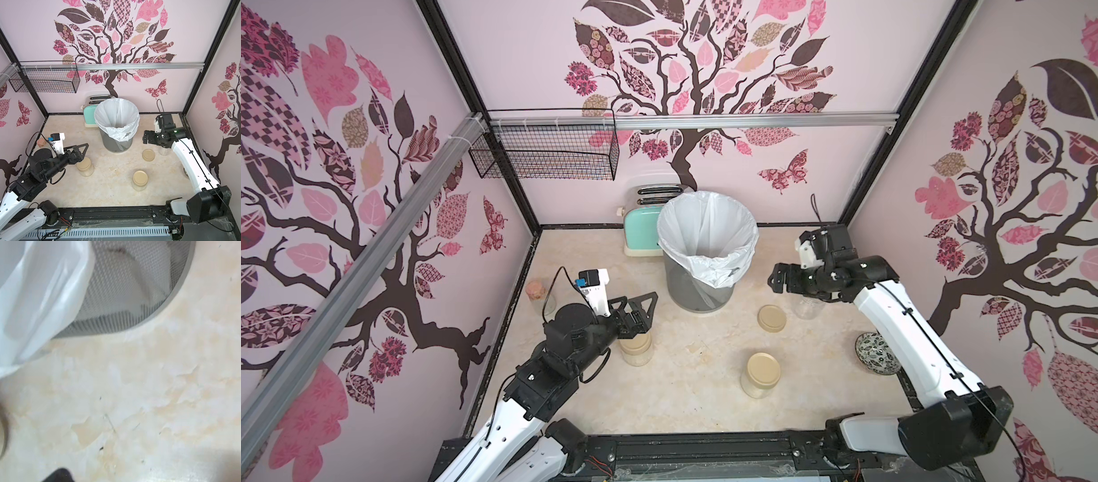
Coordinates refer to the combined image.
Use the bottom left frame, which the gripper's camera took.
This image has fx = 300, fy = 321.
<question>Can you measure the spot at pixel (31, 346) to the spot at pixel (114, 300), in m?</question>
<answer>0.092m</answer>
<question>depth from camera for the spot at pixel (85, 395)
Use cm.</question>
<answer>41.1cm</answer>
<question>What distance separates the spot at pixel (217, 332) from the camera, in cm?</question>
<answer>31.3cm</answer>
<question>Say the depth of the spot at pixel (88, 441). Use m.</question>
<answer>0.411m</answer>
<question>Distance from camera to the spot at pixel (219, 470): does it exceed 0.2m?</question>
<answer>yes</answer>
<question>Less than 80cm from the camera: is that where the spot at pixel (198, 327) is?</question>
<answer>yes</answer>
